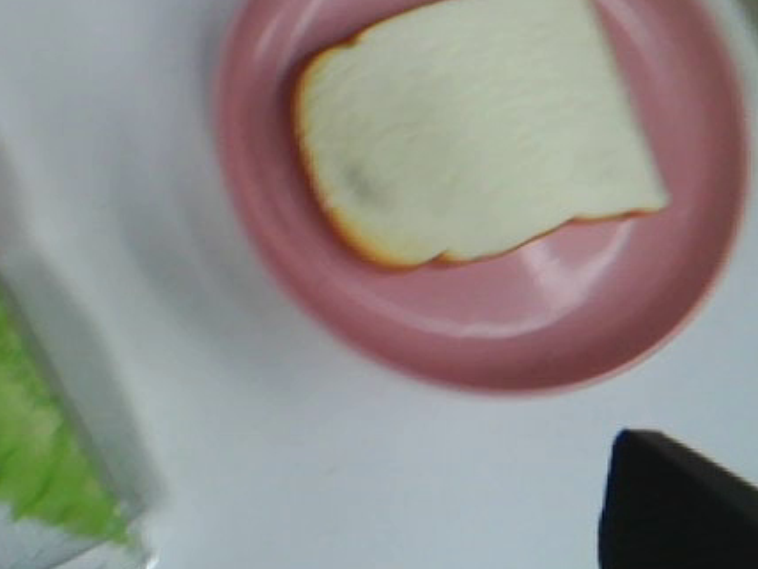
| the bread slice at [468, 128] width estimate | 127 millimeters |
